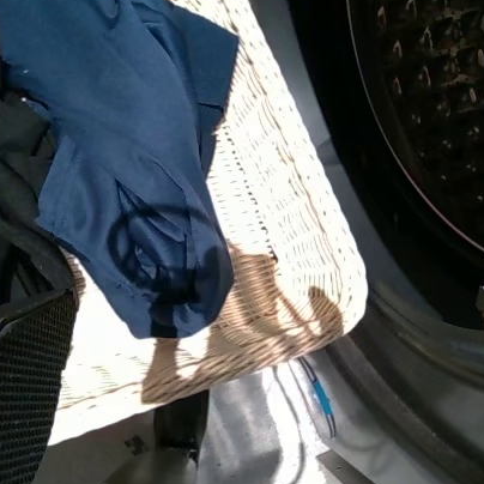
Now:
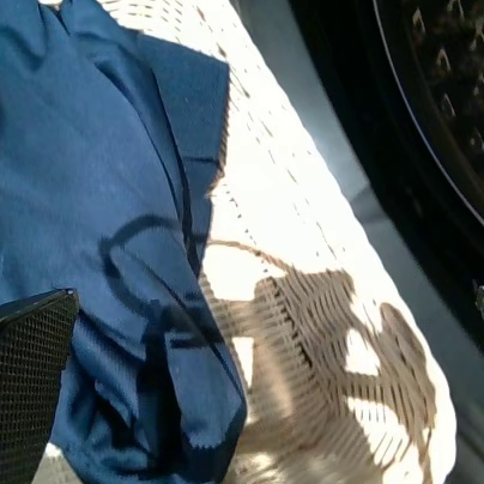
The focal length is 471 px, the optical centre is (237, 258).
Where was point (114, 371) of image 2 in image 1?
[154, 239]
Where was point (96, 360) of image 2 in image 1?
[140, 232]
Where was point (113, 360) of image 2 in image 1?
[151, 233]
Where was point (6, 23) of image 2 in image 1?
out of view
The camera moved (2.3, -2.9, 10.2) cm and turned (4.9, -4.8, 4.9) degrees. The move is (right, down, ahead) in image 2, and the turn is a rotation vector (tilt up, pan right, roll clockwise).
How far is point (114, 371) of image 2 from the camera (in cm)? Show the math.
Match in image 1: (154, 239)
Lens distortion: small
With the camera's turn undone = (154, 239) rotated by (-4.9, 4.8, -4.9) degrees = (195, 285)
Disparity in y = 285 - 371 = -86 px
Pixels from centre = 285 - 258 = 27 px
Depth = (focal length · move down - pixels from centre · move ahead) / disparity = (471 · (-2.9) - 27 · 10.2) / (-86) = (-1365.9 - 275.4) / (-86) = -1641.3 / (-86) = 19.1 cm
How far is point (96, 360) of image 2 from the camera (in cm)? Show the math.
Match in image 1: (140, 232)
Lens distortion: small
With the camera's turn undone = (140, 232) rotated by (-4.9, 4.8, -4.9) degrees = (180, 279)
Disparity in x = 180 - 96 = 84 px
Pixels from centre = 180 - 237 = -57 px
Depth = (focal length · move right - pixels from centre · move ahead) / disparity = (471 · 2.3 - (-57) · 10.2) / 84 = (1083.3 - (-581.4)) / 84 = 1664.7 / 84 = 19.8 cm
